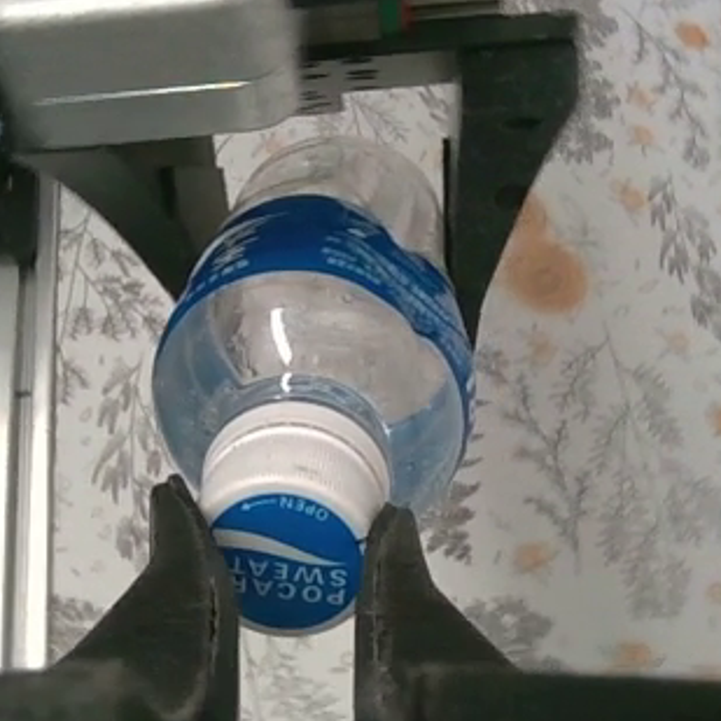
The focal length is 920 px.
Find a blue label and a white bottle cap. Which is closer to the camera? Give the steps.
Blue label: at (295, 556), depth ≈ 11.5 cm
White bottle cap: at (304, 451), depth ≈ 13.6 cm
Compare the depths: 11.5 < 13.6
Answer: blue label
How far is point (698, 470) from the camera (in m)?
0.458
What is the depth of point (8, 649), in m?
0.391
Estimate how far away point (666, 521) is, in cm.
44.5
